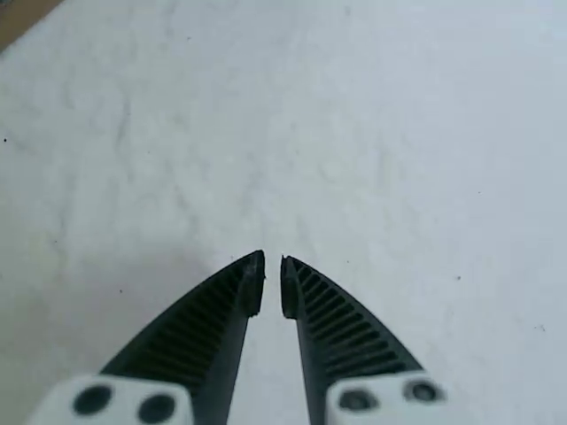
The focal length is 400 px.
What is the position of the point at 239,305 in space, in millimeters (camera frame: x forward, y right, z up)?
(113, -14, -26)

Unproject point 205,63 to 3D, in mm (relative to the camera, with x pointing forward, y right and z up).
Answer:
(234, -50, 87)

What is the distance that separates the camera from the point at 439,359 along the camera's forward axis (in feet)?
0.643

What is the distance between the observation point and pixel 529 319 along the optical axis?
0.722 feet

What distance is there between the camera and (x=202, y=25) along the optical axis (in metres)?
0.245

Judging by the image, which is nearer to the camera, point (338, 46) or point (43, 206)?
point (43, 206)

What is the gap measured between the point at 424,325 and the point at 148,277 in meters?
0.136

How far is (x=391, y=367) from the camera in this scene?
8.6 centimetres

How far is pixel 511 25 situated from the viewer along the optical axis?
1.145ft

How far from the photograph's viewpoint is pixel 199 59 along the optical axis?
0.234 metres

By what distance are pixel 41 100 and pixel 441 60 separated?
10.38 inches

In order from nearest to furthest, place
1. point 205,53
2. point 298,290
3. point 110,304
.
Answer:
point 298,290 → point 110,304 → point 205,53

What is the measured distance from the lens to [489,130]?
0.923 feet

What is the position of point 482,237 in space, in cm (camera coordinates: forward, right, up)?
(23.8, 11.4, -1.5)

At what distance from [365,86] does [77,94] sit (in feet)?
0.558

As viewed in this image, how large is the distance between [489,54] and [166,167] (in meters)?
0.273

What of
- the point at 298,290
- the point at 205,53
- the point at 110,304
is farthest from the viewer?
the point at 205,53

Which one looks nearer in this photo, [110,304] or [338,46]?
[110,304]

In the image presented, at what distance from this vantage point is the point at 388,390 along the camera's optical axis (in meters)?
0.075

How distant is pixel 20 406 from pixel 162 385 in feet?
0.356

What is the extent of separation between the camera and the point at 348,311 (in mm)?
105

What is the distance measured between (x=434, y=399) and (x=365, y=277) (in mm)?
130

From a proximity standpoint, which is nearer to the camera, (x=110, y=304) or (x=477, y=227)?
(x=110, y=304)
